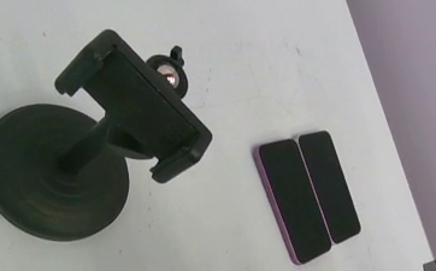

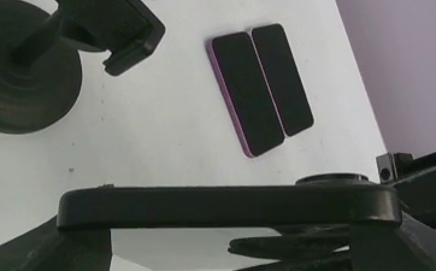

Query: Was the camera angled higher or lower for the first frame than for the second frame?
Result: Higher.
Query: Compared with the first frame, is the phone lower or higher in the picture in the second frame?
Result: Higher.
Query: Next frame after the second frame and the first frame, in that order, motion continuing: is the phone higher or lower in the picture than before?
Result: Lower.
